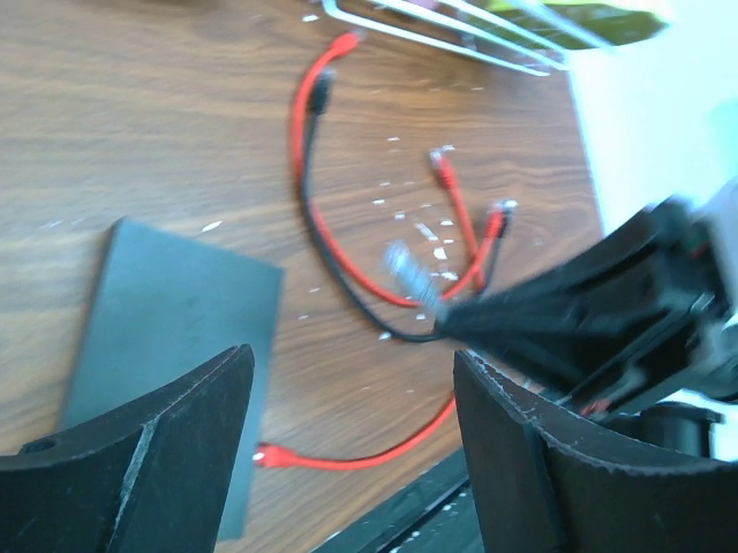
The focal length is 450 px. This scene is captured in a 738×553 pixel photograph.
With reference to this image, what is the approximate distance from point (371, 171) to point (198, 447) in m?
0.318

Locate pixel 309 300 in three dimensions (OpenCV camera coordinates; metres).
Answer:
(-0.049, 0.015, 0.328)

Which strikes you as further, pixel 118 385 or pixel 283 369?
pixel 283 369

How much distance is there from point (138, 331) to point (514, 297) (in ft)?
0.633

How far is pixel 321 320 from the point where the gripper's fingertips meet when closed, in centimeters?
18.8

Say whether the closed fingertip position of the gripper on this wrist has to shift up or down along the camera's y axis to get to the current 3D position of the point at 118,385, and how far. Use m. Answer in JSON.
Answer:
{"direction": "down", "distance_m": 0.027}

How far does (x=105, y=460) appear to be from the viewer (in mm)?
66

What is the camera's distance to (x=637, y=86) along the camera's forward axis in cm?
70.0

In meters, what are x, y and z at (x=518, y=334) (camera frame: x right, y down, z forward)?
(0.072, 0.028, 0.228)

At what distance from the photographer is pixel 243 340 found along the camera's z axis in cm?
26.4

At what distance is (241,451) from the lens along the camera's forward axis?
25.4 centimetres

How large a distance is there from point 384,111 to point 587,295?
0.910ft

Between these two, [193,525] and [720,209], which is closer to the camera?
[193,525]

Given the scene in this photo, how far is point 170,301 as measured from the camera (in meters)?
0.239

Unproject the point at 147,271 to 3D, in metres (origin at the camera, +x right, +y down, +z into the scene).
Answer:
(-0.120, -0.005, 0.234)

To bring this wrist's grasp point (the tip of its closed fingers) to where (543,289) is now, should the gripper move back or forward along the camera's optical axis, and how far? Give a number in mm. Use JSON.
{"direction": "forward", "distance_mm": 74}

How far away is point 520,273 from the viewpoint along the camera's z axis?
0.530 m

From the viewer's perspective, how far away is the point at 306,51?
1.176 feet

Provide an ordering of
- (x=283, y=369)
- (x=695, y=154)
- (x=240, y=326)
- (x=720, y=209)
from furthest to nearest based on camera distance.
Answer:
(x=695, y=154) > (x=283, y=369) > (x=240, y=326) > (x=720, y=209)

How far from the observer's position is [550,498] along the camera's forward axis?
69 mm

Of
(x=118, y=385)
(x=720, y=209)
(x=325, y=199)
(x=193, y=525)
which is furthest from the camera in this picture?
(x=325, y=199)

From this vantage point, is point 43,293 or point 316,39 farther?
point 316,39

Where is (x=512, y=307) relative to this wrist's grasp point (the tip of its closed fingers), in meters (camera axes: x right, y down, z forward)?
(0.077, -0.011, 0.080)

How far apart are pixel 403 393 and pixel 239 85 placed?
0.881 ft

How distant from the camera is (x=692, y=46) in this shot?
2.103ft

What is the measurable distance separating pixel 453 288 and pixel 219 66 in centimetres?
27.2

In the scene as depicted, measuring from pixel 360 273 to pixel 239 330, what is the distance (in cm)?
12.3
